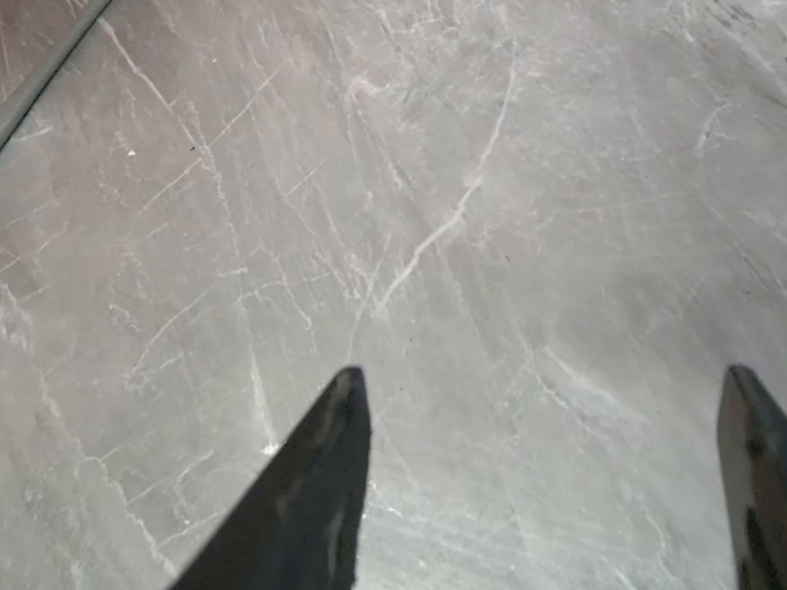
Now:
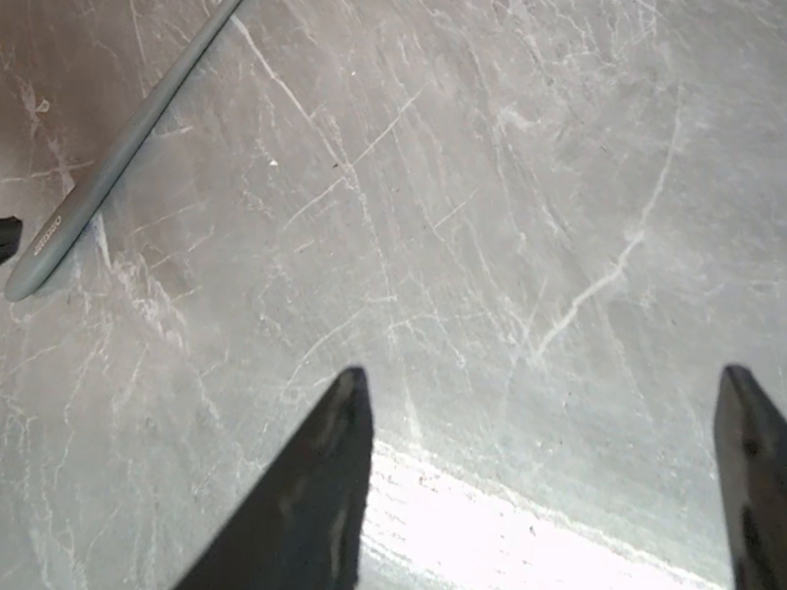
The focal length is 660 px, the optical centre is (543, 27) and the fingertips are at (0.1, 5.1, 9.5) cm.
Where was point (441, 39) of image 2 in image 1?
[299, 21]
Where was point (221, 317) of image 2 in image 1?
[69, 312]
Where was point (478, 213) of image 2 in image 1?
[328, 177]
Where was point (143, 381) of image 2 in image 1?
out of view
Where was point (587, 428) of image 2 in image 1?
[427, 372]
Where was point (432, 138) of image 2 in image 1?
[287, 112]
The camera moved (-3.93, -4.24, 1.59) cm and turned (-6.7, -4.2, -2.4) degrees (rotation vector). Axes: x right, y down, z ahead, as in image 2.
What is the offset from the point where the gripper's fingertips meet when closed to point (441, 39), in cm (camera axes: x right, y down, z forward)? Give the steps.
Same point in image 1: (299, 21)
Lens distortion: small
With the camera's turn undone = (299, 21) rotated by (6.7, 4.2, 2.4) degrees = (353, -65)
Shift in y = -65 - 39 = -104 px
Pixels from centre = -65 - 27 = -92 px
Depth = (focal length * move down - pixels from centre * move ahead) / shift = (660 * (-4.24) - (-92) * 1.59) / (-104) = (-2798.4 - (-146.28)) / (-104) = -2652.12 / (-104) = 25.5 cm
Right of the camera = (x - centre x) * depth / focal length = (441 - 543) * 25.5 / 660 = -3.9 cm
Down from the camera = (y - centre y) * depth / focal length = (39 - 27) * 25.5 / 660 = 0.5 cm
Offset = (right, down, depth) - fingertips = (-3.9, 0.5, 25.5) - (0.1, 5.1, 9.5) = (-4.0, -4.6, 16.0) cm
Between the fingers? no
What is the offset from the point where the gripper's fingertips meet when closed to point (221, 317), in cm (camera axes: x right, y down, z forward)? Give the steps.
Same point in image 1: (69, 312)
Lens distortion: small
With the camera's turn undone = (69, 312) rotated by (6.7, 4.2, 2.4) degrees = (146, 196)
Shift in y = 196 - 317 = -121 px
Pixels from centre = 196 - 27 = 169 px
Depth = (focal length * move down - pixels from centre * move ahead) / shift = (660 * (-4.24) - 169 * 1.59) / (-121) = (-2798.4 - 268.71) / (-121) = -3067.11 / (-121) = 25.3 cm
Right of the camera ≈ -12.4 cm
Down from the camera ≈ 10.4 cm
Offset = (right, down, depth) - fingertips = (-12.4, 10.4, 25.3) - (0.1, 5.1, 9.5) = (-12.5, 5.3, 15.8) cm
Between the fingers? no
